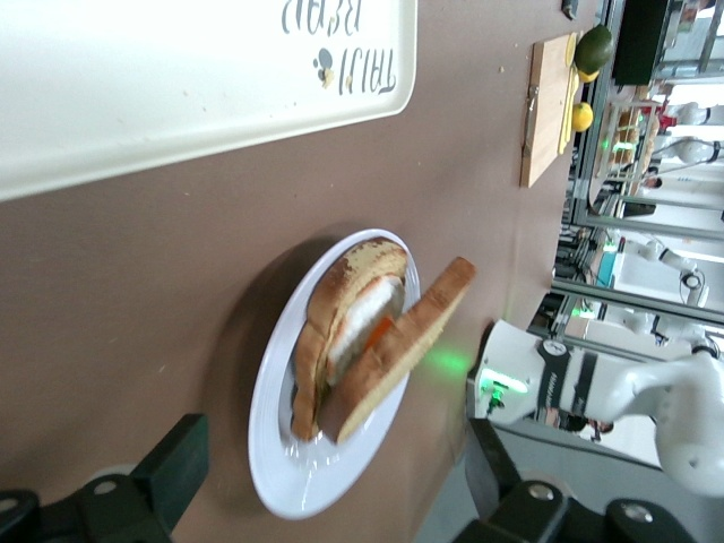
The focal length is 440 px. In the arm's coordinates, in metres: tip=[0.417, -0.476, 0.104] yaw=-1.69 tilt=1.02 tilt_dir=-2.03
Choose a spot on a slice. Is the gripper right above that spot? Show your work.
Slice: at (376, 373)
Where the gripper would land: (154, 356)
Gap right in the image: about 0.091 m
Gap up in the image: about -0.036 m
Image right, in the arm's axes = (cos(yaw), sin(yaw)) = (cos(-1.69), sin(-1.69)) = (-0.119, -0.993)
Image up, in the arm's axes = (-sin(yaw), cos(yaw)) = (0.993, -0.119)
Move = gap right * image right + gap up * image up = 0.091 * (-0.119, -0.993) + (-0.036) * (0.993, -0.119) = (-0.047, -0.086) m
Goal = tip + move = (0.417, -0.476) + (-0.047, -0.086) = (0.370, -0.562) m
Length of the move = sqrt((-0.047)^2 + (-0.086)^2) = 0.098 m
Lined up (within 0.02 m)? 0.098 >= 0.02, so no
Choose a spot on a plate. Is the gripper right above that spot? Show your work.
Plate: at (300, 477)
Where the gripper would land: (154, 356)
Gap right in the image: about 0.073 m
Gap up in the image: about -0.135 m
Image right, in the arm's axes = (cos(yaw), sin(yaw)) = (cos(-1.69), sin(-1.69)) = (-0.119, -0.993)
Image up, in the arm's axes = (-sin(yaw), cos(yaw)) = (0.993, -0.119)
Move = gap right * image right + gap up * image up = 0.073 * (-0.119, -0.993) + (-0.135) * (0.993, -0.119) = (-0.143, -0.056) m
Goal = tip + move = (0.417, -0.476) + (-0.143, -0.056) = (0.274, -0.532) m
Length of the move = sqrt((-0.143)^2 + (-0.056)^2) = 0.154 m
Lined up (within 0.02 m)? 0.154 >= 0.02, so no
